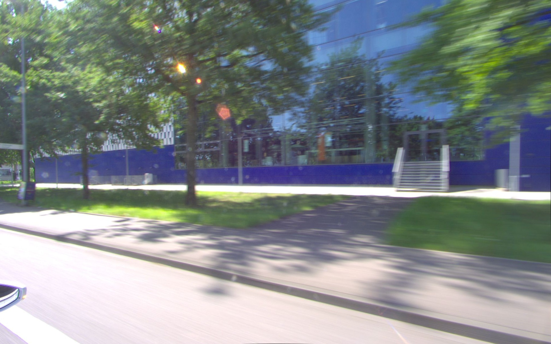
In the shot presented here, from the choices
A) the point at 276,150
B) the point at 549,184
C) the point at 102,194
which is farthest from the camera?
the point at 276,150

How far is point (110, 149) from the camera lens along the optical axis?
42447mm

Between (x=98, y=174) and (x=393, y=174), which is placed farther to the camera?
(x=98, y=174)

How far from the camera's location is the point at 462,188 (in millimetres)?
18885

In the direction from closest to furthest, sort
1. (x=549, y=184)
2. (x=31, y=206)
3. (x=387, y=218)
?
(x=387, y=218), (x=31, y=206), (x=549, y=184)

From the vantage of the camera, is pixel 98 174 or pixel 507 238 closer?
pixel 507 238

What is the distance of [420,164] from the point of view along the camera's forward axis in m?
19.6

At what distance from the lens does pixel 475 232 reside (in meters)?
6.06

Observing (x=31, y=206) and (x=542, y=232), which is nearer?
(x=542, y=232)

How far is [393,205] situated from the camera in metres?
11.6

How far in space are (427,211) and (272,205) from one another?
6420 mm

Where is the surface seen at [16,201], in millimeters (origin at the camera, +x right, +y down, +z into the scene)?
(-15804, 1417, 17145)

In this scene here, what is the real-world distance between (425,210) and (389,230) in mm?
3751

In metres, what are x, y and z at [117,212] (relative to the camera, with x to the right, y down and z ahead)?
(-5.76, 1.25, 10.26)

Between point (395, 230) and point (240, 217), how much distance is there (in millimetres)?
4085

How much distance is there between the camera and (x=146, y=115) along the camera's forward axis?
17202mm

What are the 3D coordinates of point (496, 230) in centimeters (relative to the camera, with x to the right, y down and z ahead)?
(518, 119, 661)

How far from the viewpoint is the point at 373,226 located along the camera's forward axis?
23.7 feet

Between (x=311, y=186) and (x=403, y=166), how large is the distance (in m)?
7.95

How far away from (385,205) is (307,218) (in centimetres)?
441

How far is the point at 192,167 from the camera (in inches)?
543

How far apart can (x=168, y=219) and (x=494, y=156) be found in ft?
67.9

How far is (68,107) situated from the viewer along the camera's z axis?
1606cm
